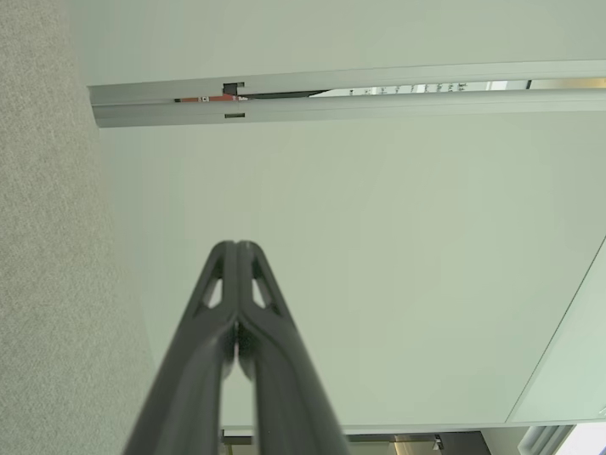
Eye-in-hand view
what is distance of the spot at pixel (597, 196) to the camera
~0.888 m
Compute the depth of the spot at pixel (174, 184) in camera coordinates.
~0.762 m
depth check: the spot at pixel (69, 350) vs the spot at pixel (546, 182), which is farther
the spot at pixel (546, 182)
Tell me the distance from the camera to the spot at pixel (336, 382).
~1.131 m
